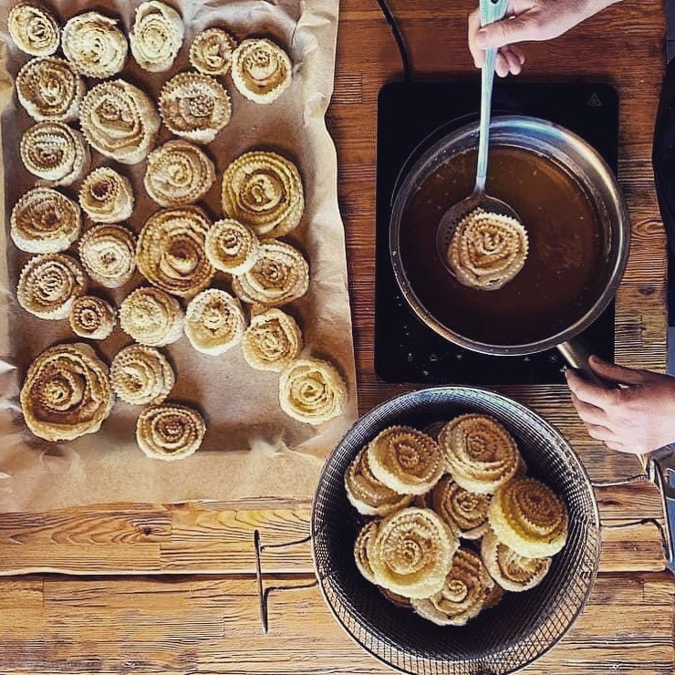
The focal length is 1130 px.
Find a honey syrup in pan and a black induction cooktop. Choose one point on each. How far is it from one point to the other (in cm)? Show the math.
Honey syrup in pan: at (546, 263), depth ≈ 128.6 cm
Black induction cooktop: at (399, 152), depth ≈ 132.4 cm
Gap in the image plane ≈ 21.0 cm
Depth gap = 132.4 - 128.6 = 3.8 cm
Total distance = sqrt(gap in the image plane^2 + depth gap^2) = sqrt(21.0^2 + 3.8^2) = 21.3 cm
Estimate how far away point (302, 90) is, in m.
1.37
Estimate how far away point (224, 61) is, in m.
1.37
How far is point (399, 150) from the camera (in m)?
1.32
